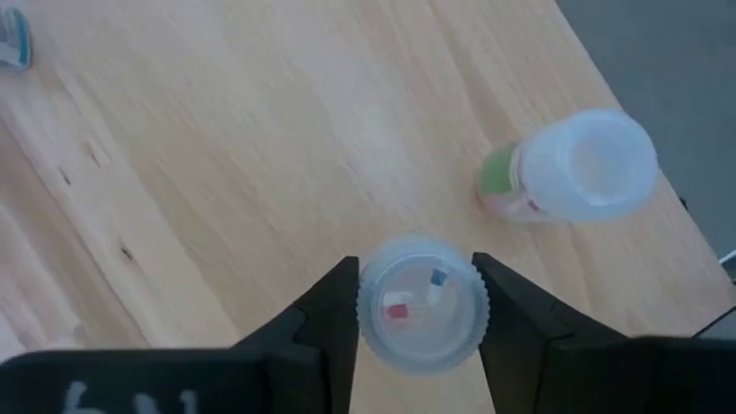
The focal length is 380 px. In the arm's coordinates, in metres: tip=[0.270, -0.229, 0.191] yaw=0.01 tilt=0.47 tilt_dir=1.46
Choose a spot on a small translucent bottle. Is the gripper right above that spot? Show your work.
Small translucent bottle: at (573, 174)
Where the gripper would land: (407, 272)
Offset right in the image ≈ 0.045 m
Offset up in the image ≈ 0.028 m
Image right, in the arm's axes = (cos(yaw), sin(yaw)) = (cos(0.01), sin(0.01)) = (1.000, 0.010)
Image up, in the arm's axes = (-sin(yaw), cos(yaw)) = (-0.010, 1.000)
Move = offset right × image right + offset up × image up = 0.045 × (1.000, 0.010) + 0.028 × (-0.010, 1.000) = (0.045, 0.028) m
New position = tip + move = (0.270, -0.229) + (0.045, 0.028) = (0.315, -0.201) m
Length of the move = √(0.045² + 0.028²) = 0.053 m
Lined up (within 0.02 m)? 0.053 ≥ 0.02, so no
